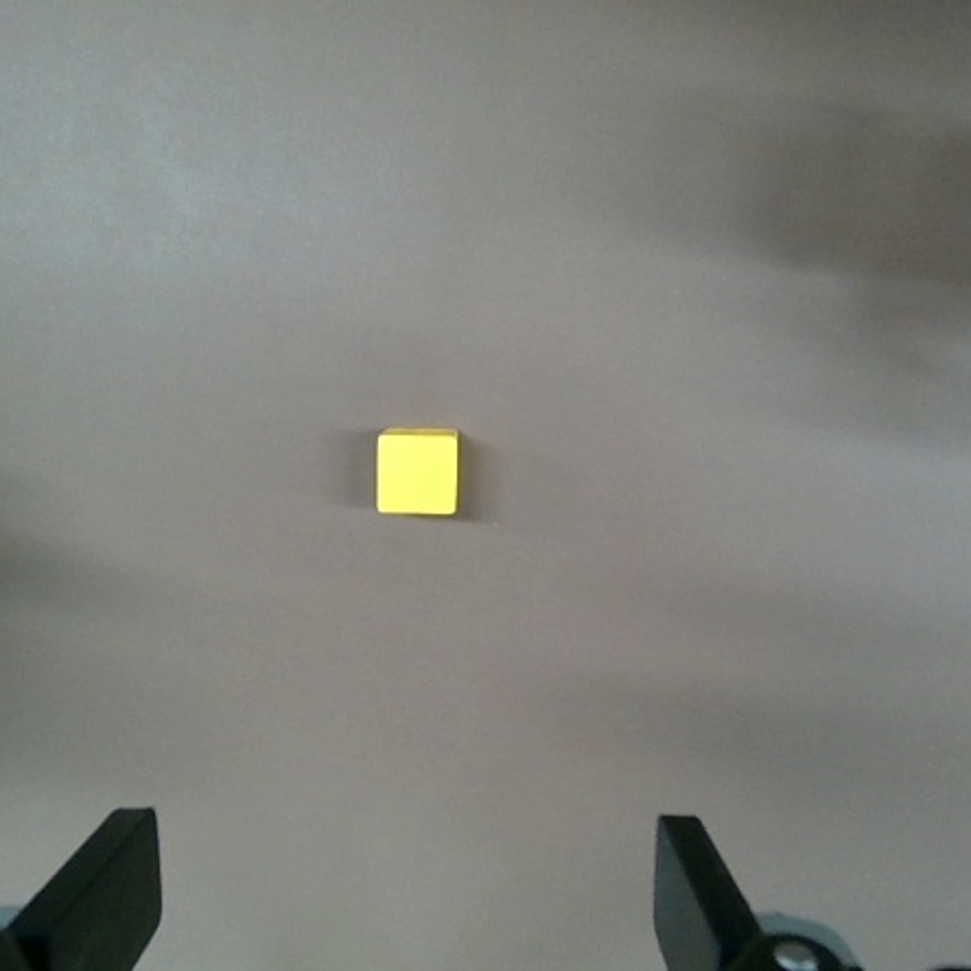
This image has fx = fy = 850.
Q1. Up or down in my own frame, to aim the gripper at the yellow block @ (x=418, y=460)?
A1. Up.

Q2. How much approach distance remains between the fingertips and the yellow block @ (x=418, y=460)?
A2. Approx. 0.37 m.

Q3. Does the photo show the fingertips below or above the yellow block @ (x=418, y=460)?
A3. Below.

